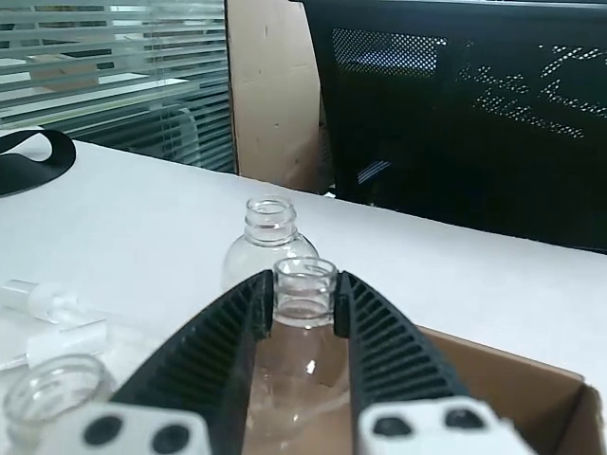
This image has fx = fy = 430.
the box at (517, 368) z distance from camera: 0.173 m
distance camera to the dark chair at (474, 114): 0.434 m
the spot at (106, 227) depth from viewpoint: 0.366 m
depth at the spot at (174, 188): 0.448 m
